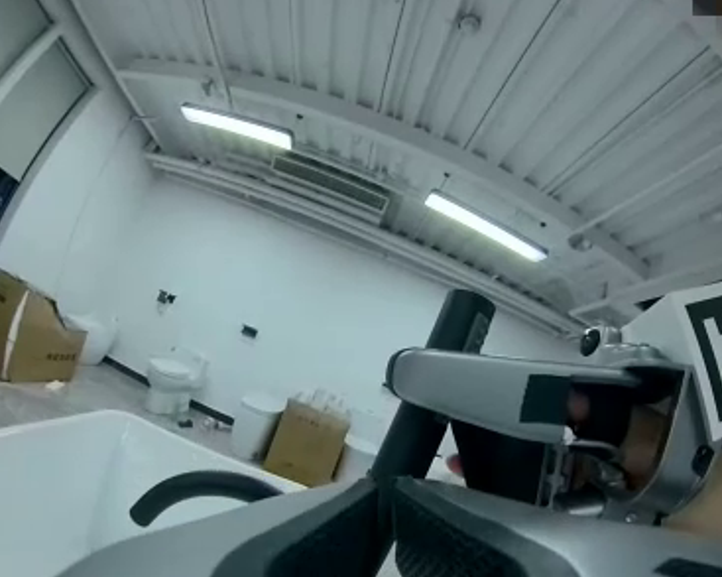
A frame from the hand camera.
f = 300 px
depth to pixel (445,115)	2.03 meters.
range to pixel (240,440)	2.25 meters.
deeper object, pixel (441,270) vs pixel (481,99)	Pixel (441,270).
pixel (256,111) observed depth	2.68 meters.
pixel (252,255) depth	3.54 meters.
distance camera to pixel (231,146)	3.32 meters.
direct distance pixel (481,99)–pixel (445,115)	0.30 meters.
